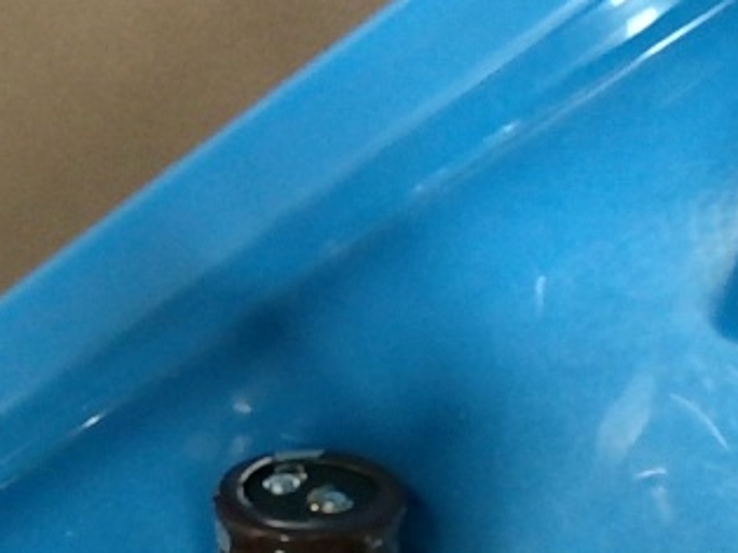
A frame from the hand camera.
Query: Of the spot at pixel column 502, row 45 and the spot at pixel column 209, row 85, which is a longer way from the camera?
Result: spot at pixel column 209, row 85
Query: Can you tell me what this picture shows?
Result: It shows a close view of a shiny blue tray with a dark brown cylindrical part that has two metal contacts on top, next to a brown surface.
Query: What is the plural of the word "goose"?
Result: Geese
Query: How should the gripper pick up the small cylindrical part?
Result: Gently, by its sides.
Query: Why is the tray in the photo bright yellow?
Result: The tray is actually blue, not yellow.
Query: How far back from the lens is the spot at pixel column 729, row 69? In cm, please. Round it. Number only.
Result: 13
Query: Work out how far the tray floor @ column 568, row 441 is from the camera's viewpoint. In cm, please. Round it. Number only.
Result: 15
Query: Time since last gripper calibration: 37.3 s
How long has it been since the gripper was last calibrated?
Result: 37.3 s
